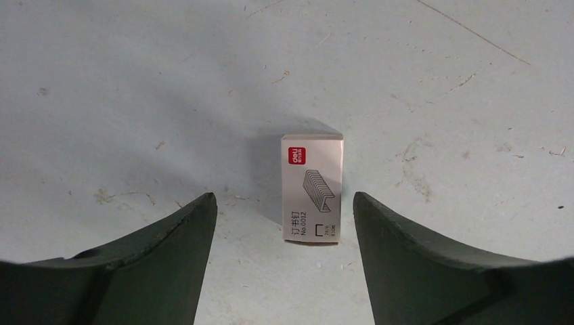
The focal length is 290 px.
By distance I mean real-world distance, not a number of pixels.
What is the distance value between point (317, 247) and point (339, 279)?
24mm

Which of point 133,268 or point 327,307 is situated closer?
point 133,268

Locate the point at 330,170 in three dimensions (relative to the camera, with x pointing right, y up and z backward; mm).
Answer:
(20, -4, -140)

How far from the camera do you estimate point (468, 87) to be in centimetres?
13.7

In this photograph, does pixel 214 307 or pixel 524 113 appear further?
pixel 214 307

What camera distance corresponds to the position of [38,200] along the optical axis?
7.58 inches

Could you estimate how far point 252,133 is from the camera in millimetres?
159

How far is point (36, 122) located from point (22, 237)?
0.087 metres

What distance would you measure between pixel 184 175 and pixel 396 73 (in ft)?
0.420

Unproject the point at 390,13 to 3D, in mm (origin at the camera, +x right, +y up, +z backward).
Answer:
(47, 69, -134)

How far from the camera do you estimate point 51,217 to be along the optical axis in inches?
7.66

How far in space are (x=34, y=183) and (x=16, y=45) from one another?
0.085 metres

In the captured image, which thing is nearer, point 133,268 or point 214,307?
point 133,268

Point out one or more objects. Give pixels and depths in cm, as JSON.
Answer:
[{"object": "staple drawing", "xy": [313, 188], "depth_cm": 14.4}]

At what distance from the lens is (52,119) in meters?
0.175

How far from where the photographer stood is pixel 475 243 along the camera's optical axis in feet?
0.512

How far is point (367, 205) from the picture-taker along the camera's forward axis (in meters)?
0.123

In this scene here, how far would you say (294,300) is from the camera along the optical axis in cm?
18.3
